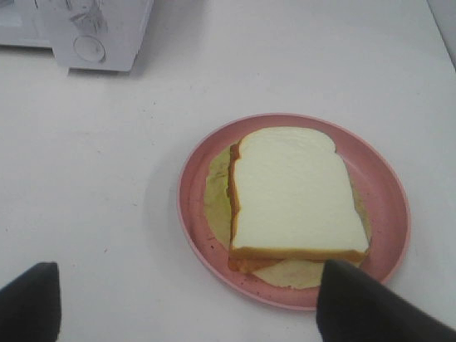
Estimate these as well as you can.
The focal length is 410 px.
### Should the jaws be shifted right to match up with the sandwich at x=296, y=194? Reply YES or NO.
YES.

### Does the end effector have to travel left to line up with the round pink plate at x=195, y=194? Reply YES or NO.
NO.

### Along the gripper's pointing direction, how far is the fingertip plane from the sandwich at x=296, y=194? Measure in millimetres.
About 228mm along the axis.

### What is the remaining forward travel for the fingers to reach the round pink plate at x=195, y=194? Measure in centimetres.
I'd say 27.8cm.

